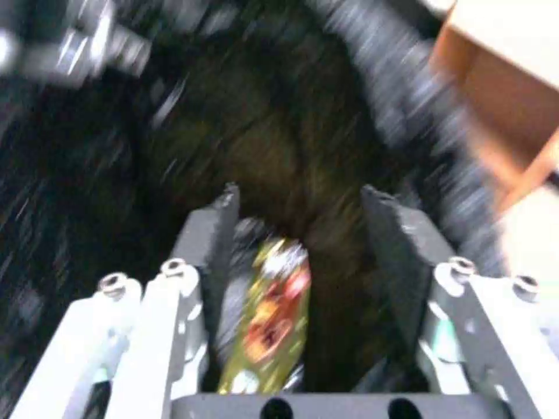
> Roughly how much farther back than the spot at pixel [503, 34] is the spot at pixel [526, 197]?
about 16.4 cm
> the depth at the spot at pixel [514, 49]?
about 75.3 cm
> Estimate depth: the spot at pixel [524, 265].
about 73.3 cm
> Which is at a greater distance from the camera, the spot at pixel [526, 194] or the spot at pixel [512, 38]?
the spot at pixel [526, 194]
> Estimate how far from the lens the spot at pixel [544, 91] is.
about 83.2 cm
